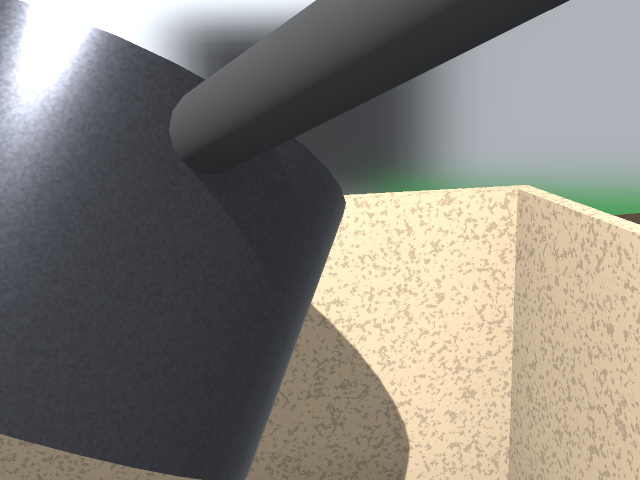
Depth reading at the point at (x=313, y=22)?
13.2cm
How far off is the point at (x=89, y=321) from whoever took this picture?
16.6cm
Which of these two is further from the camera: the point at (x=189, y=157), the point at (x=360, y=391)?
the point at (x=360, y=391)
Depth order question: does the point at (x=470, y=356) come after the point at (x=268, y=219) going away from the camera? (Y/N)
Y
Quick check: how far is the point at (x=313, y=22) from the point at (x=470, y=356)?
27.5cm
